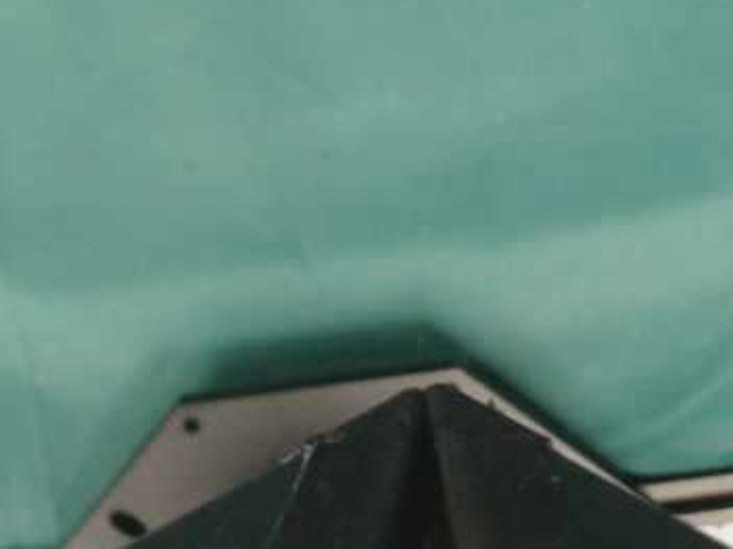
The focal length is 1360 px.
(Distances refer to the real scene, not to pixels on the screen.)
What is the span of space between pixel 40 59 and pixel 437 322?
0.101 m

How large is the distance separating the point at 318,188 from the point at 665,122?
75 mm

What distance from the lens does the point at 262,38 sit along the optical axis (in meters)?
0.286

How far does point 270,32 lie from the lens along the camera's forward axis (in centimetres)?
28.6

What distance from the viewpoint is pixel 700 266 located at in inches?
11.77

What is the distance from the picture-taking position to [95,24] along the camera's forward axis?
0.937 feet

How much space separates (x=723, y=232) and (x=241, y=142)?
107 mm

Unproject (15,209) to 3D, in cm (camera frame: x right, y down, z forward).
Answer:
(-7.6, -1.4, 29.9)

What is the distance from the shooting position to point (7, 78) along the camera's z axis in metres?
0.289

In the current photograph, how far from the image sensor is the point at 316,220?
0.298 m

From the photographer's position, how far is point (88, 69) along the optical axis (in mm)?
288

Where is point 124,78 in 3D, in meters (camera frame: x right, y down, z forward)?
(-0.050, -0.041, 0.289)

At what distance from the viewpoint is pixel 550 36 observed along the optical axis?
0.284 meters

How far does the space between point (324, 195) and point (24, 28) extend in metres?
0.070

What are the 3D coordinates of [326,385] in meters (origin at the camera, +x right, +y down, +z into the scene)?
(-0.009, 0.024, 0.300)

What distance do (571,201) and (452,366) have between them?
45 mm

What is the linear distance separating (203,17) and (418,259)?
0.068 m

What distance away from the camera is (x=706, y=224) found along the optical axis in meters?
0.296
